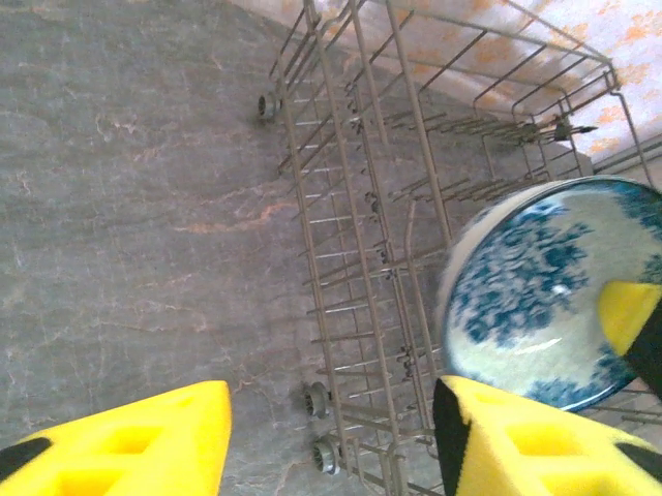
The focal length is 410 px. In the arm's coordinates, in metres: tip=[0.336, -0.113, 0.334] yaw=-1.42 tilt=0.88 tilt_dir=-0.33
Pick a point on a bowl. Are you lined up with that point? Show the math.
Bowl: pixel (538, 290)
Going straight down, the gripper lands at: (162, 384)
Offset right in the image ≈ 0.152 m
Offset up in the image ≈ 0.047 m
Image right, in the arm's axes = (cos(yaw), sin(yaw)) = (cos(-1.42), sin(-1.42)) = (0.150, -0.989)
Image up, in the arm's axes = (-sin(yaw), cos(yaw)) = (0.989, 0.150)
Move = offset right · image right + offset up · image up = 0.152 · (0.150, -0.989) + 0.047 · (0.989, 0.150) = (0.069, -0.143) m
New position = tip + move = (0.336, -0.113) + (0.069, -0.143) = (0.405, -0.256) m
Length of the move = √(0.069² + (-0.143)²) = 0.159 m
Lined up (within 0.02 m)? 0.159 ≥ 0.02, so no
